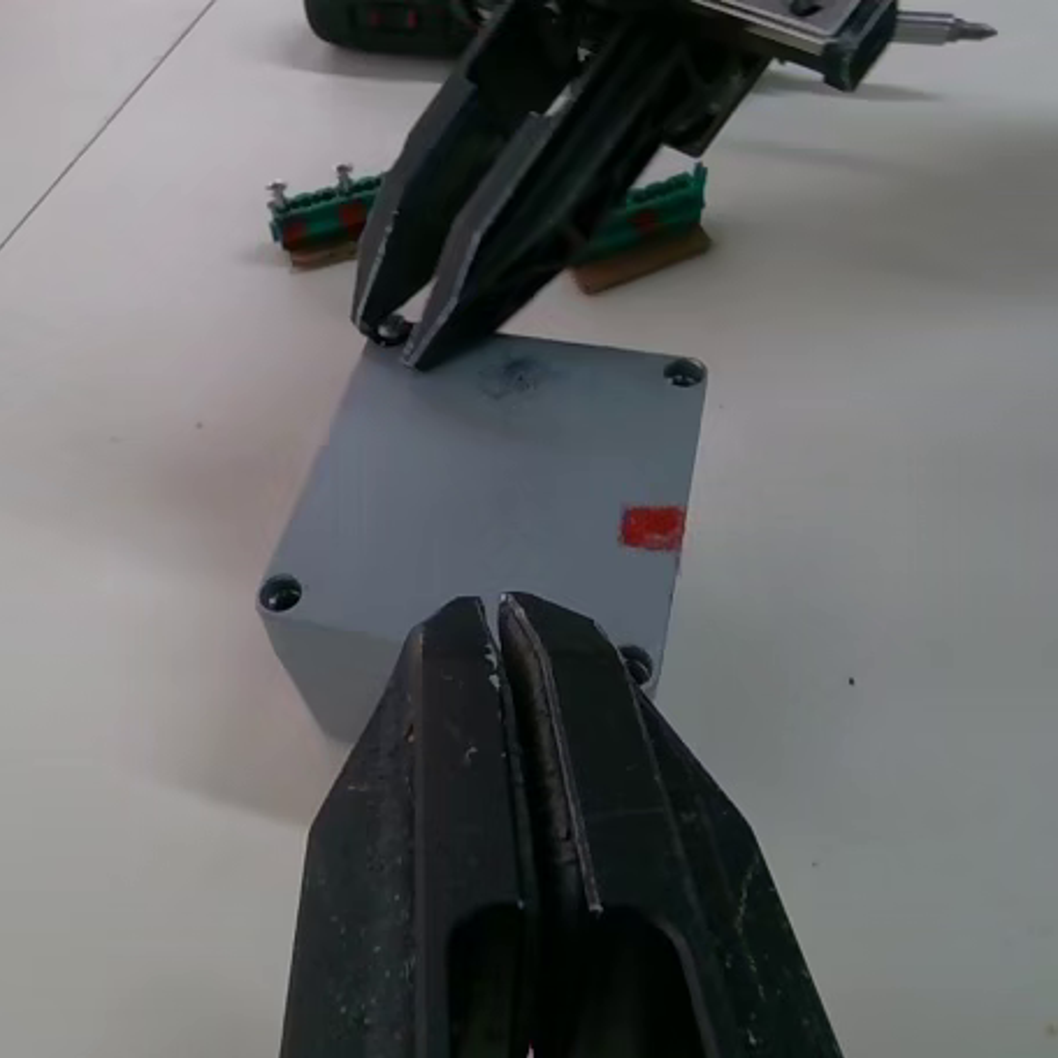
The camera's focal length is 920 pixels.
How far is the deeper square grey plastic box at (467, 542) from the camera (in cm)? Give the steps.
Real span ≈ 6.8 cm
Endpoints: (290, 520), (677, 570)
Span in the image = √((677 − 290)² + (570 − 520)²) = 390 px
Depth = focal length × real span / span in the image = 920 × 6.8 / 390 = 16.0 cm
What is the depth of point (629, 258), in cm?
27.4
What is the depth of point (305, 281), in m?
0.29
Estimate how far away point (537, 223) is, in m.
0.17
